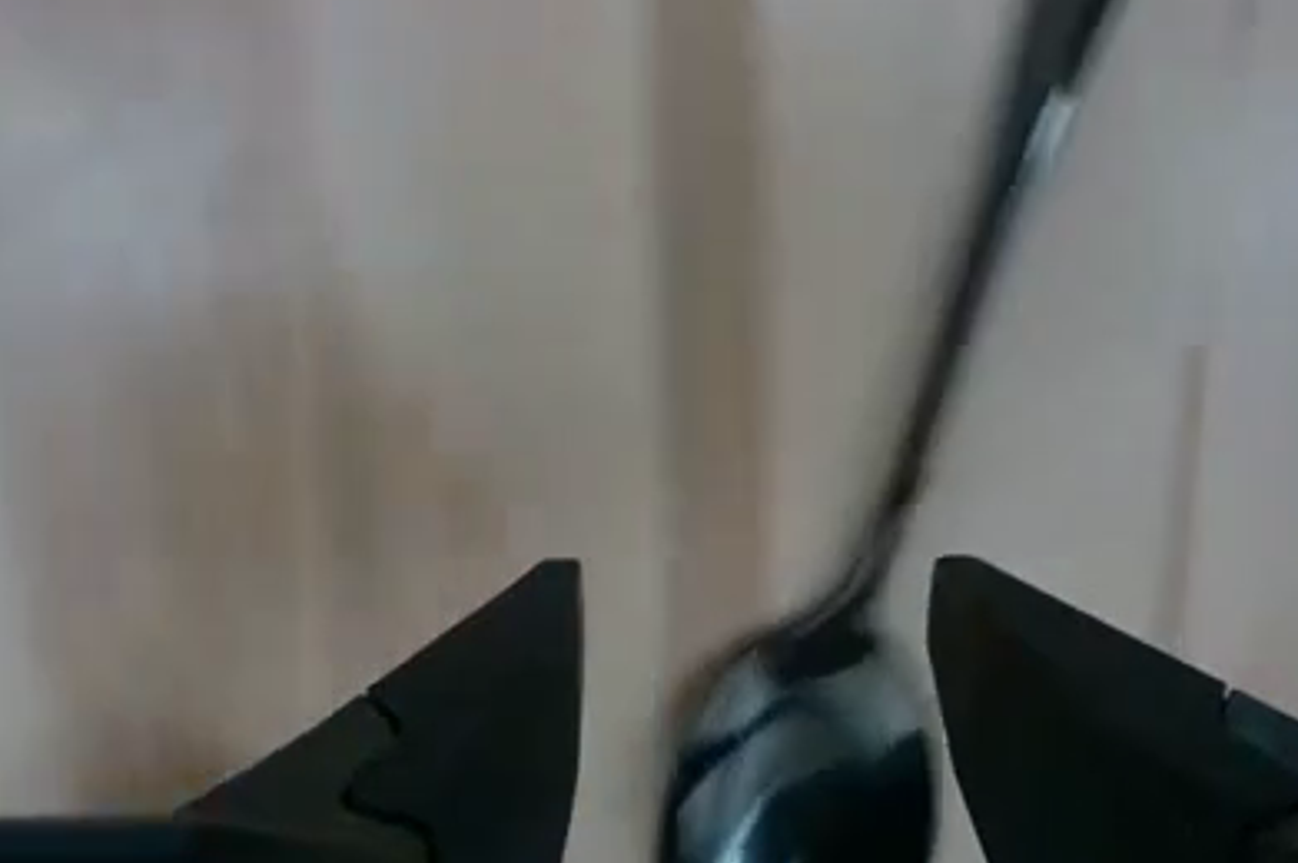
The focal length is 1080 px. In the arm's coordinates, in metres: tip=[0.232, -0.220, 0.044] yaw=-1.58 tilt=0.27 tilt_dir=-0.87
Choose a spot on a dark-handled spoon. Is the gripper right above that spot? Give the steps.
Dark-handled spoon: at (917, 479)
Where the gripper would land: (668, 503)
Offset right in the image ≈ 0.037 m
Offset up in the image ≈ 0.001 m
Image right, in the arm's axes = (cos(yaw), sin(yaw)) = (cos(-1.58), sin(-1.58)) = (-0.009, -1.000)
Image up, in the arm's axes = (-sin(yaw), cos(yaw)) = (1.000, -0.009)
Move = offset right * image right + offset up * image up = 0.037 * (-0.009, -1.000) + 0.001 * (1.000, -0.009) = (0.001, -0.037) m
New position = tip + move = (0.232, -0.220) + (0.001, -0.037) = (0.233, -0.257) m
Distance to move = sqrt(0.001^2 + (-0.037)^2) = 0.037 m
Lined up (within 0.02 m)? 0.037 >= 0.02, so no
